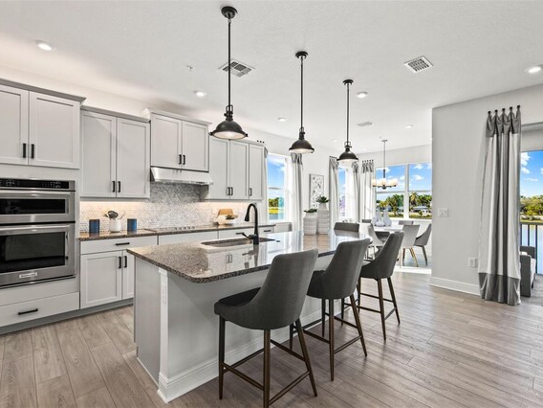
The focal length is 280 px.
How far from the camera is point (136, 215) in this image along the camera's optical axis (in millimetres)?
4257

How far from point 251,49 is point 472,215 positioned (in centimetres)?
384

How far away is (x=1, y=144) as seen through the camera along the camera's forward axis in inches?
114

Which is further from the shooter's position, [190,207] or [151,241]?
[190,207]

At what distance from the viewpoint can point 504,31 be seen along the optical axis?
8.14 feet

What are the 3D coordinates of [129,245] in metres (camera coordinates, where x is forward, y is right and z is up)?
(3.65, -1.80, -0.53)

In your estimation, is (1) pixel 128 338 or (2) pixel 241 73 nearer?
(1) pixel 128 338

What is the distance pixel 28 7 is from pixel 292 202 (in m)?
5.18

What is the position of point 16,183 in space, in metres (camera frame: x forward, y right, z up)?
(2.98, -2.61, 0.21)

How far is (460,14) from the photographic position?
2.29m

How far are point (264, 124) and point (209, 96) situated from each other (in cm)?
159

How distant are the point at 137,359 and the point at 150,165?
8.57 feet

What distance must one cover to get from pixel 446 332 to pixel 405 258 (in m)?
4.13

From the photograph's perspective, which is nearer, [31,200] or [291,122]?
[31,200]

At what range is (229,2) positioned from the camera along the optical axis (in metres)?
2.22

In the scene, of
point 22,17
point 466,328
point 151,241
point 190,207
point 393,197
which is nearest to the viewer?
point 22,17

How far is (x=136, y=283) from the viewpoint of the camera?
91.9 inches

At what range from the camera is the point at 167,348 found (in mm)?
1894

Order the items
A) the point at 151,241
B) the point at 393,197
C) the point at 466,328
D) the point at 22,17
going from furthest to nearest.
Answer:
the point at 393,197 > the point at 151,241 > the point at 466,328 > the point at 22,17

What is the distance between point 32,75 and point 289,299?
4.09 m

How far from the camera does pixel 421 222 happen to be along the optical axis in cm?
748

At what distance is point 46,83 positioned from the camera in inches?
141

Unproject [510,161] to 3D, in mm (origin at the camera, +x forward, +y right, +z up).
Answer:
(3693, 3213, 574)
